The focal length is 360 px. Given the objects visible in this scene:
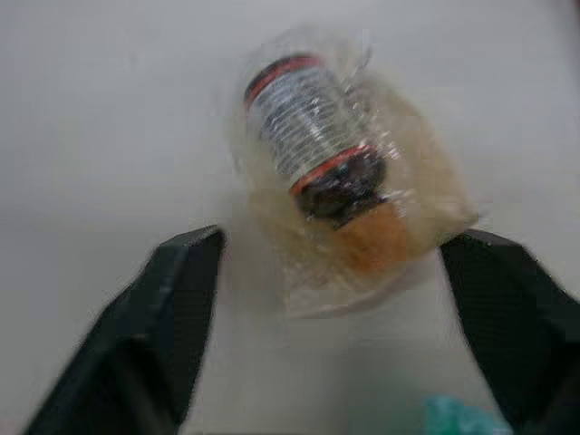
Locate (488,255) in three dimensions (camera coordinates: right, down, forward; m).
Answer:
(0.043, 0.008, 0.076)

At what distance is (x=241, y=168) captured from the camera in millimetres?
113

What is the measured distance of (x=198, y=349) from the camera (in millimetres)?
76

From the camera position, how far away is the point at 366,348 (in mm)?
97

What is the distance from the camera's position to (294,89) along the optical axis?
10.0 cm

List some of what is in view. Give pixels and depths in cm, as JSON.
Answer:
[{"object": "wrapped vial", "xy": [313, 149], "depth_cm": 9.4}]

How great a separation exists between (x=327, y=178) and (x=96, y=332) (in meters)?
0.06

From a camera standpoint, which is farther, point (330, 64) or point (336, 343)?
point (330, 64)

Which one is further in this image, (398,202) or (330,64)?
(330,64)

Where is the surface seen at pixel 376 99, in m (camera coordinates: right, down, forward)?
(0.027, -0.037, 0.110)

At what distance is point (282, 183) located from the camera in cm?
10.2

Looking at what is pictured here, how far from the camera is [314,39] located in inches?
4.93

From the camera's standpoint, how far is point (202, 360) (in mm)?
77

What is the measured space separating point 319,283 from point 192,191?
0.05m

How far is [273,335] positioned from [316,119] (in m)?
0.06

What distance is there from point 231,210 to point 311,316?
1.55 inches

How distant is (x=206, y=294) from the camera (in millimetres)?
86
